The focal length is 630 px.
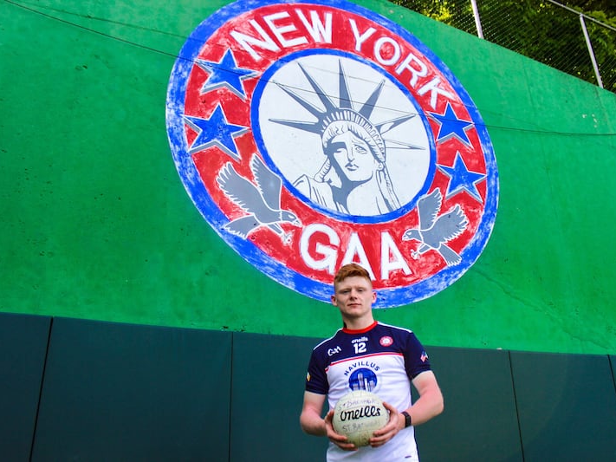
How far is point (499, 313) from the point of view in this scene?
5.27 m

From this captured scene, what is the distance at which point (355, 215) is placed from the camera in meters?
4.99

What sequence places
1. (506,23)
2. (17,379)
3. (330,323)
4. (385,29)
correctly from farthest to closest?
(506,23)
(385,29)
(330,323)
(17,379)

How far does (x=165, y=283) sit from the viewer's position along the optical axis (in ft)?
13.4

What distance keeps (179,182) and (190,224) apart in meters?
0.31

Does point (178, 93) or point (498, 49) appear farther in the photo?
point (498, 49)

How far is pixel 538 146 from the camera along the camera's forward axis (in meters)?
6.33

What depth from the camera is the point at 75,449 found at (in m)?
3.40

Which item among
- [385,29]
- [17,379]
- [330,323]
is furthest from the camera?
[385,29]

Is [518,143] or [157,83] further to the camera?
[518,143]

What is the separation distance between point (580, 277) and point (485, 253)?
110 centimetres

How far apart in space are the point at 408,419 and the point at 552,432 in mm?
2987

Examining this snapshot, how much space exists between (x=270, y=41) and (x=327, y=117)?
2.64 ft

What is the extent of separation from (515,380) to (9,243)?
12.3ft

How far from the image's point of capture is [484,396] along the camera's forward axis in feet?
15.5

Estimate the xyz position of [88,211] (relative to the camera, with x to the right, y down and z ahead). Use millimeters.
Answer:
(-1395, -121, 4046)

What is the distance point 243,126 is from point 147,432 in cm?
235

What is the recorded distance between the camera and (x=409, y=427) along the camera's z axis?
8.40ft

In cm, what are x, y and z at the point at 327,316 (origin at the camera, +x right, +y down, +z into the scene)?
(14, 62, 456)

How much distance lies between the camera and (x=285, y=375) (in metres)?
4.15

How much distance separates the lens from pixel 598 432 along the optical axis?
16.7 ft

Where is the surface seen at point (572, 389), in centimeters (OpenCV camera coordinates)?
(216, 129, 513)

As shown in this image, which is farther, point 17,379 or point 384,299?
point 384,299
